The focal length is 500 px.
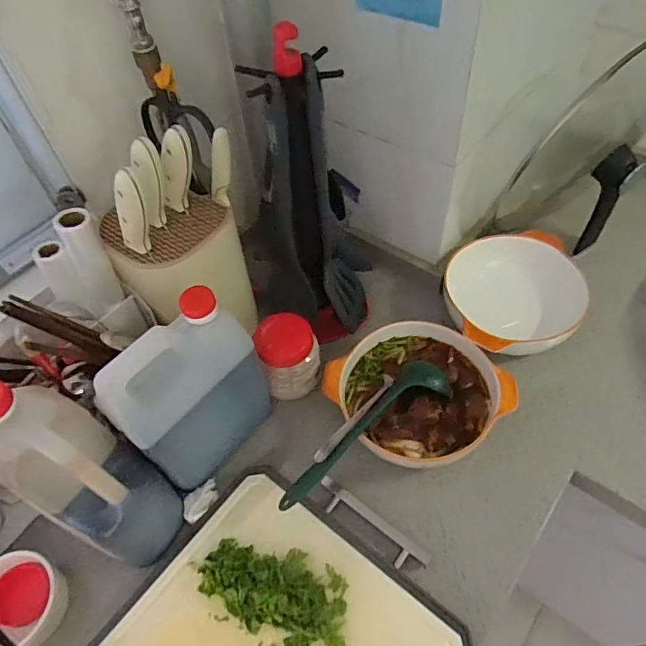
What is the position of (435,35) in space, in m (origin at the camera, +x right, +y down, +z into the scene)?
(0.115, -0.294, 0.513)

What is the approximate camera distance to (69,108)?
529mm

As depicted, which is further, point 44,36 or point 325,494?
point 325,494

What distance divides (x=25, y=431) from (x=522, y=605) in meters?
1.095

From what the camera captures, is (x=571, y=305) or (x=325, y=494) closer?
(x=325, y=494)

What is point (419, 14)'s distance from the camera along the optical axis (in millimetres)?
507

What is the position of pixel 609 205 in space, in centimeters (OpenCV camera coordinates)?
(41.1, -16.9, 72.0)

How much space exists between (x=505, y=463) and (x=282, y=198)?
0.416 meters

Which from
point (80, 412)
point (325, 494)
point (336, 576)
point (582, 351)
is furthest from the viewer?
point (582, 351)

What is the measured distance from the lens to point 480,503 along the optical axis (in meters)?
0.592

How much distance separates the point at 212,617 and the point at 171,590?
53 mm

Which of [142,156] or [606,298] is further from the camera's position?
[606,298]

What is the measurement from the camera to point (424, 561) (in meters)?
0.547

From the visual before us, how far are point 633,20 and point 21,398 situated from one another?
97.2cm

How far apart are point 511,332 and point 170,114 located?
522mm

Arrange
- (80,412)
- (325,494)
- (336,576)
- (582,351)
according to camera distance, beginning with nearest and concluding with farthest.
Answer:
(80,412), (336,576), (325,494), (582,351)

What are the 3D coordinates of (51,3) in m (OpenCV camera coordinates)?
(-0.253, -0.299, 0.469)

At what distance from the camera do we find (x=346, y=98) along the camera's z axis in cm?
63.8

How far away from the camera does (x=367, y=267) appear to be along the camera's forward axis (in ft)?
2.493

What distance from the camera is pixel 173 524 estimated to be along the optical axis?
574 mm

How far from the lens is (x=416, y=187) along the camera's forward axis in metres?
0.668

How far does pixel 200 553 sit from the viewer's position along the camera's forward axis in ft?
1.808

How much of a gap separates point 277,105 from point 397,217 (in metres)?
0.284
